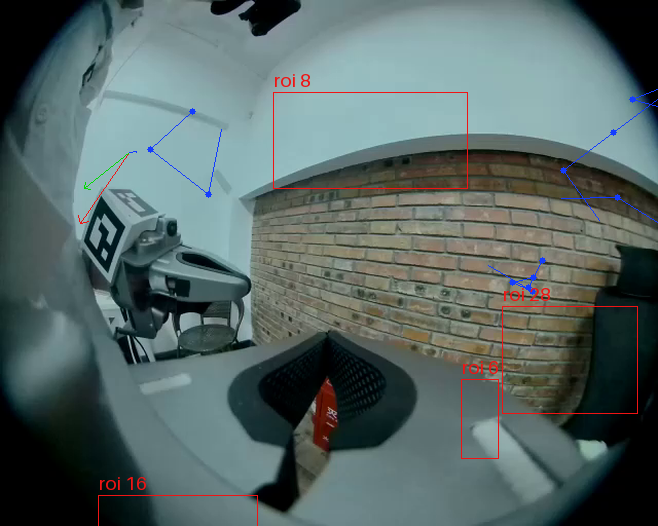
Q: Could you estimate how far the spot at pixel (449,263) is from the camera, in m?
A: 0.473
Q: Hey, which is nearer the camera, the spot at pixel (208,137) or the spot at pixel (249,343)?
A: spot at pixel (208,137)
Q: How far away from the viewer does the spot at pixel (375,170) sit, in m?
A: 0.631
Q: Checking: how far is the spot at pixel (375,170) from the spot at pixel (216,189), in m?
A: 1.236
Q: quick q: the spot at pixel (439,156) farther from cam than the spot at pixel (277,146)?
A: No.
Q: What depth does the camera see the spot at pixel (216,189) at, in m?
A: 1.059
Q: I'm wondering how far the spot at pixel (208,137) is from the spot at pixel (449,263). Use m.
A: 1.872
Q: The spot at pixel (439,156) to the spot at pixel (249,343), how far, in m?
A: 1.972
